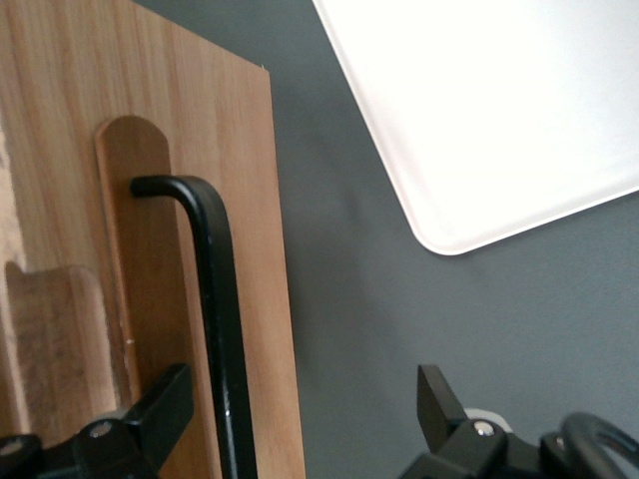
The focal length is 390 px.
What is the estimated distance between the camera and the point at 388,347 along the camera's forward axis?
0.402 metres

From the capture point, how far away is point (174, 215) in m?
0.155

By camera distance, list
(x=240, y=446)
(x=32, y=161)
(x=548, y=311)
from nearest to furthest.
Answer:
(x=32, y=161), (x=240, y=446), (x=548, y=311)

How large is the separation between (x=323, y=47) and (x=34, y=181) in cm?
33.4

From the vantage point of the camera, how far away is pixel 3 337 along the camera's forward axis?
0.107 meters

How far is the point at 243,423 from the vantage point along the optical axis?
133 mm

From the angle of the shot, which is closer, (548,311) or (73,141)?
(73,141)

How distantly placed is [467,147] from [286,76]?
0.652 ft

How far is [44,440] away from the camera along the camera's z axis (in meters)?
0.111

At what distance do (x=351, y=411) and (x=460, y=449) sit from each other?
37.2 centimetres

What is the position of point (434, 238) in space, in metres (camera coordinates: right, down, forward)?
(0.105, -0.002, 0.365)

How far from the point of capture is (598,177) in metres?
0.307

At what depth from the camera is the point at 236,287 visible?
13.3 centimetres

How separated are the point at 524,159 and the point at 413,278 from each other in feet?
0.479

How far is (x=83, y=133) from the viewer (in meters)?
0.123

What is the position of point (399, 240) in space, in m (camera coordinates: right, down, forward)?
(0.075, 0.001, 0.380)

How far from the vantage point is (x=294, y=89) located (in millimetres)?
400

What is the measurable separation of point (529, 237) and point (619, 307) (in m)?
0.090

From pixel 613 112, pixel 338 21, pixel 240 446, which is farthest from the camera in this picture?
pixel 338 21

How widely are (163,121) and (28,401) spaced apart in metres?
0.109

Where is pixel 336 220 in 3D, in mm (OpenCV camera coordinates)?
(13, -21, 403)

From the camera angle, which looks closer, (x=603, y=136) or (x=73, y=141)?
(x=73, y=141)

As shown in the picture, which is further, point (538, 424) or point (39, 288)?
point (538, 424)
